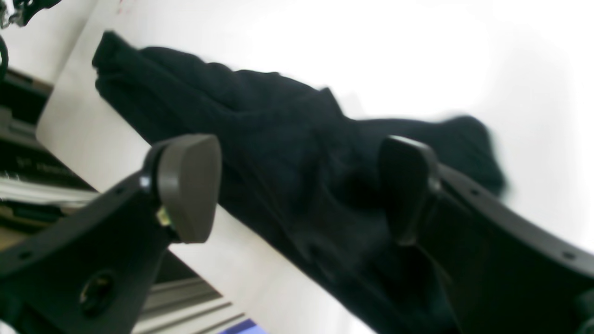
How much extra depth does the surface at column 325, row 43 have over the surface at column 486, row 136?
8.5 centimeters
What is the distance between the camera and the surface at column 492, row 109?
24.3 centimeters
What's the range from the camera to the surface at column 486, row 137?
23.7 centimeters
